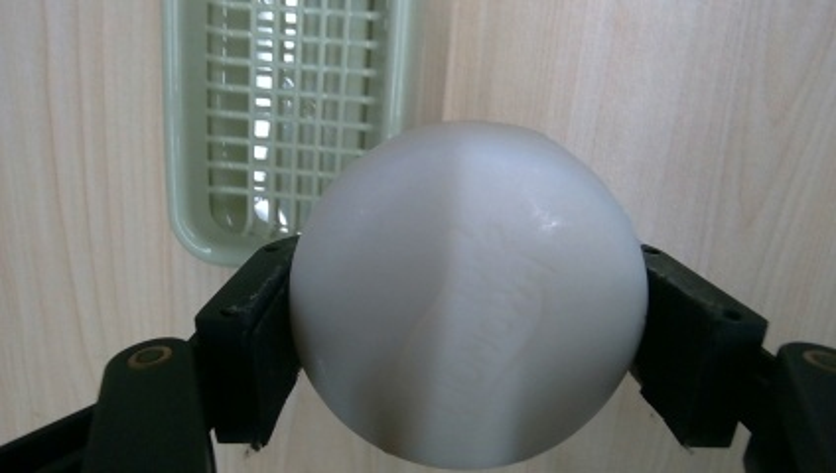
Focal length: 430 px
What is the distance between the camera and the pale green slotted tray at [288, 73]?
Approx. 6.4 inches.
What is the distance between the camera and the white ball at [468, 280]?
Approx. 2.7 inches.
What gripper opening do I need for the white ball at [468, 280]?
Approx. 2.5 inches.
